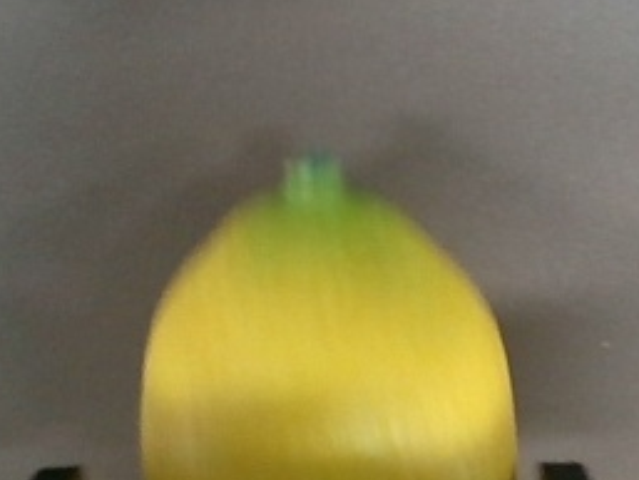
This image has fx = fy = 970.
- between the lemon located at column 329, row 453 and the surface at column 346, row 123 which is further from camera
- It's the surface at column 346, row 123.
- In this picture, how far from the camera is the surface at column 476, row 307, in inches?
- Estimated at 5.9in.
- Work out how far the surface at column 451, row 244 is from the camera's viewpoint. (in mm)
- 176mm, roughly.
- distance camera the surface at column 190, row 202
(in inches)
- About 6.9in from the camera.
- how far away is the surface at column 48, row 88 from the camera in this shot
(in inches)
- Approximately 6.6in.
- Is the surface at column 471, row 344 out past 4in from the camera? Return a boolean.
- True
